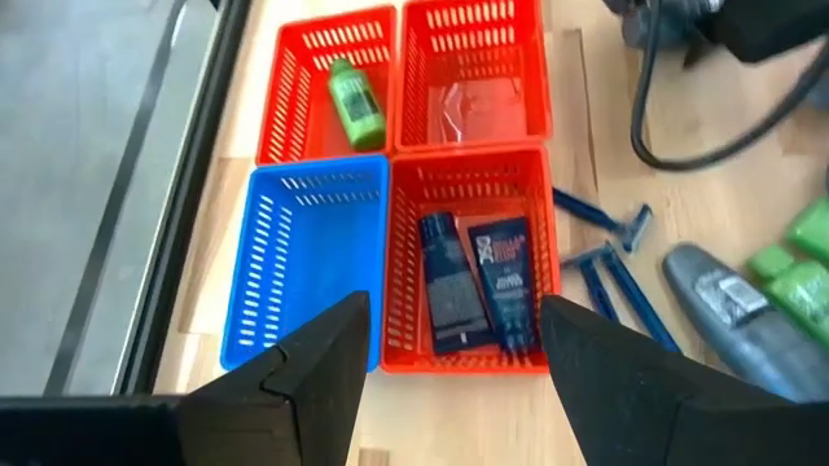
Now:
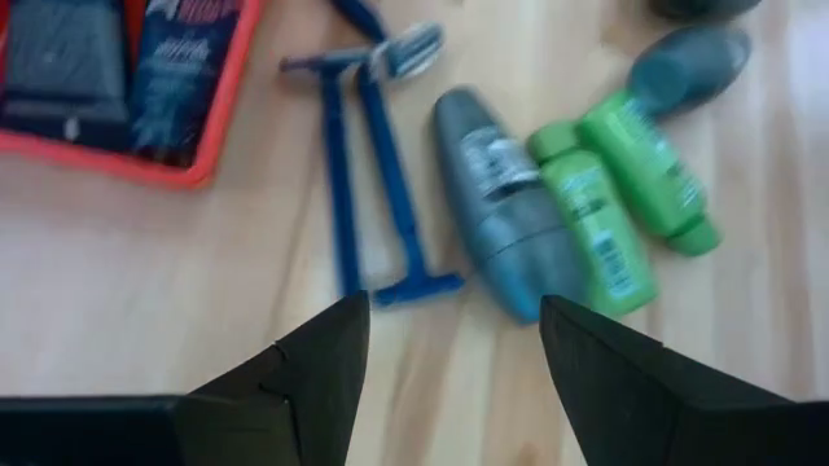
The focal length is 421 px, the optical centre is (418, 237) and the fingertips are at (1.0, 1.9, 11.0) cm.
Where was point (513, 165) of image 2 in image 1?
[745, 297]
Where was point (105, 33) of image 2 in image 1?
[468, 284]
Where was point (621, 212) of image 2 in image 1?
out of view
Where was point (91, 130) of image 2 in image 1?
[471, 335]
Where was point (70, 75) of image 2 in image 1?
[459, 311]
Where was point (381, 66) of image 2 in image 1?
[619, 246]
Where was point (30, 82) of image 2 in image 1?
[443, 320]
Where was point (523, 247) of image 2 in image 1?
[776, 362]
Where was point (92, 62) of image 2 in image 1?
[467, 301]
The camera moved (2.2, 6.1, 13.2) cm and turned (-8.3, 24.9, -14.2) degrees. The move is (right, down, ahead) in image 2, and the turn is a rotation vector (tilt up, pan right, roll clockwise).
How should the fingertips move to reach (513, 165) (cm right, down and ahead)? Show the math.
Same point in image 1: (745, 297)
Lens distortion: small
Without the rotation = (745, 297) rotated by (8.3, -24.9, 14.2) degrees = (501, 273)
Shift in y = 273 − 165 = 108 px
Pixels from centre = 273 − 237 = 36 px
Depth = (focal length × move down − pixels from centre × move ahead) / shift = (421 × 6.1 − 36 × 13.2) / 108 = (2568.1 − 475.2) / 108 = 2092.9 / 108 = 19.4 cm
Right of the camera = (x − centre x) × depth / focal length = (513 − 418) × 19.4 / 421 = 4.4 cm
Down from the camera = (y − centre y) × depth / focal length = (165 − 237) × 19.4 / 421 = -3.3 cm
From the fingertips = (right, down, depth) − fingertips = (4.4, -3.3, 19.4) − (1.0, 1.9, 11.0) = (3.4, -5.2, 8.4) cm
Between the fingers? no
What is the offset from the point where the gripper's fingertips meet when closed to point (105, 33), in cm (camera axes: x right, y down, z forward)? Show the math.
Same point in image 1: (468, 284)
Lens distortion: small
Without the rotation = (468, 284) rotated by (8.3, -24.9, 14.2) degrees = (276, 211)
Shift in y = 211 − 33 = 178 px
Pixels from centre = 211 − 237 = -26 px
Depth = (focal length × move down − pixels from centre × move ahead) / shift = (421 × 6.1 − (-26) × 13.2) / 178 = (2568.1 − (-343.2)) / 178 = 2911.3 / 178 = 16.4 cm
Right of the camera ≈ -12.4 cm
Down from the camera ≈ -8.0 cm
From the fingertips = (right, down, depth) − fingertips = (-12.4, -8.0, 16.4) − (1.0, 1.9, 11.0) = (-13.4, -9.9, 5.4) cm
Between the fingers? no
